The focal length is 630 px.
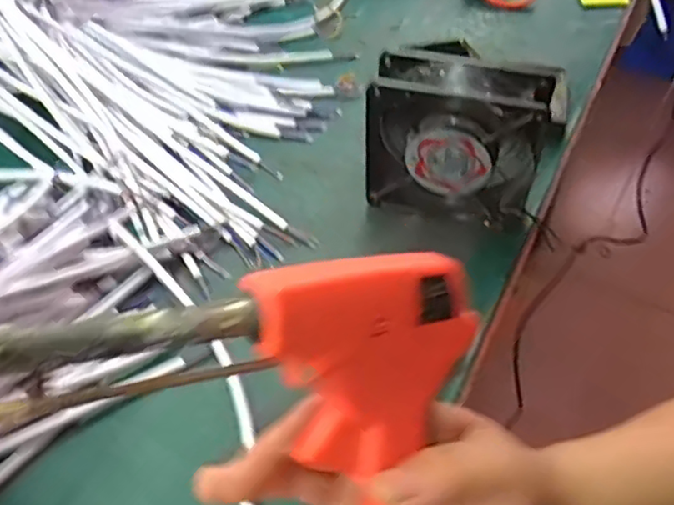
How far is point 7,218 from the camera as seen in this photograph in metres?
0.440

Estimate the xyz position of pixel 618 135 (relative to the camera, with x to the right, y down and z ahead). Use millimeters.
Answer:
(661, -275, 1474)

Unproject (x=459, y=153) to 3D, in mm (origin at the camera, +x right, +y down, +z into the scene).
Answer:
(85, -69, 439)

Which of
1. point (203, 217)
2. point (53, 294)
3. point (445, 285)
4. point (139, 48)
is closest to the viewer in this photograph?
point (445, 285)

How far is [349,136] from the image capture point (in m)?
0.556

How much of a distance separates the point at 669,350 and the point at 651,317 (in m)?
0.089

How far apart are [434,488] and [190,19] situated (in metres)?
0.559

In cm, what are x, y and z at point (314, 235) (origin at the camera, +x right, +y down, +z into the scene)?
(-1.8, -1.3, 48.9)

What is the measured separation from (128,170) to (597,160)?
1.297 metres

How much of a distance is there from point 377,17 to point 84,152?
0.336 m

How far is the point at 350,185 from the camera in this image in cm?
52.0

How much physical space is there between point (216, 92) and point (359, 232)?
0.663ft

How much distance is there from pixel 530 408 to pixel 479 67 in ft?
3.907

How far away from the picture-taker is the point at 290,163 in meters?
0.538

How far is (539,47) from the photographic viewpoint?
64.1cm

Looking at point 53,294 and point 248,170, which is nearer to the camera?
point 53,294

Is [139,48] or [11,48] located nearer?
[11,48]

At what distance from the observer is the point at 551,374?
1417mm

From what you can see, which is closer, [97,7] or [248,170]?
[248,170]

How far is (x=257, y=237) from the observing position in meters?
0.478

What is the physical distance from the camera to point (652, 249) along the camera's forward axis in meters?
1.469

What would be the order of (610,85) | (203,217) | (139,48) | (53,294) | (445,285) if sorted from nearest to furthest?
(445,285) → (53,294) → (203,217) → (139,48) → (610,85)

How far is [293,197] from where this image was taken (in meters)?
0.510
